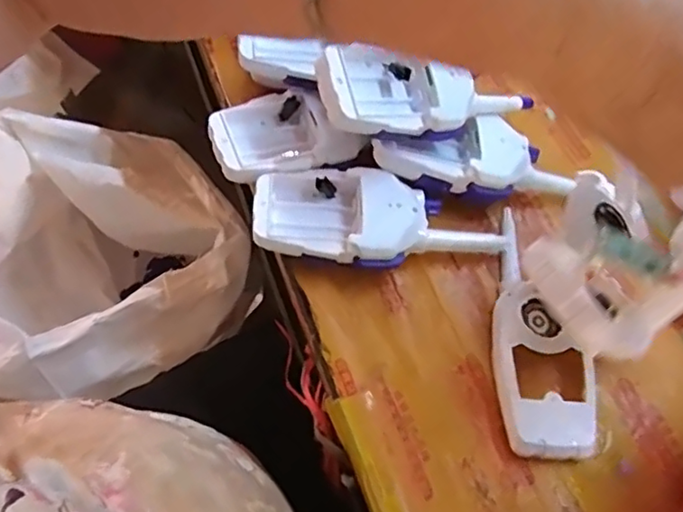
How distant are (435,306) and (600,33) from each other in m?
0.25

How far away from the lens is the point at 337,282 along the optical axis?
39.4 centimetres

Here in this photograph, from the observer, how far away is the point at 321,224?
1.299ft

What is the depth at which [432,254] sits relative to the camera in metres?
0.41

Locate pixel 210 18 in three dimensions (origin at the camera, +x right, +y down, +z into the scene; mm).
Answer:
(-45, -82, 210)

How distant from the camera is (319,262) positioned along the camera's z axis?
0.40m

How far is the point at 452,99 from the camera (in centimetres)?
38.2

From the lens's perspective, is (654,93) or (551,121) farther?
(551,121)

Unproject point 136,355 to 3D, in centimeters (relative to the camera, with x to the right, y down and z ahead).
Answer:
(-18.1, 8.8, 53.6)

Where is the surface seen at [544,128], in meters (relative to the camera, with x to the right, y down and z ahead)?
(0.159, -0.100, 0.476)

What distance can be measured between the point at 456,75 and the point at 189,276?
0.959ft

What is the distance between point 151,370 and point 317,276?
22.9cm

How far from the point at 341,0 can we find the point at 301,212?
0.739 ft

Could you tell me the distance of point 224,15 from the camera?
0.21 m

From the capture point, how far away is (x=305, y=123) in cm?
42.2

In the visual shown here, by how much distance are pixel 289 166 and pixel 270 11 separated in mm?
201

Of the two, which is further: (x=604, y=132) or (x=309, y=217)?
(x=309, y=217)

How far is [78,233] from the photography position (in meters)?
1.04

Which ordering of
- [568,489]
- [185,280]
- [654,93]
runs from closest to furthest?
[654,93] → [568,489] → [185,280]

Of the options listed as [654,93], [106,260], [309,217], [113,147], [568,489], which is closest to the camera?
[654,93]

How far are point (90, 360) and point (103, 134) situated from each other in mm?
254

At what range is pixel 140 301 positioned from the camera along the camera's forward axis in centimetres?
53.0

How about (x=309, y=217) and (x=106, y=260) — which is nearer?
(x=309, y=217)
